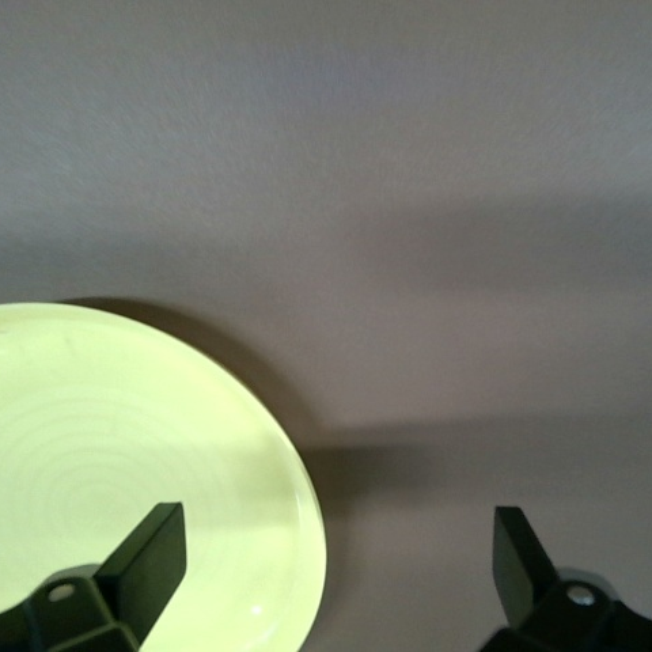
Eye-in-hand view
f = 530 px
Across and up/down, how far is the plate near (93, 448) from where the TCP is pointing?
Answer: Just 95 mm left and 11 mm up.
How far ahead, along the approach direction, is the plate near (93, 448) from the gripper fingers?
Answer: Around 32 mm to go.
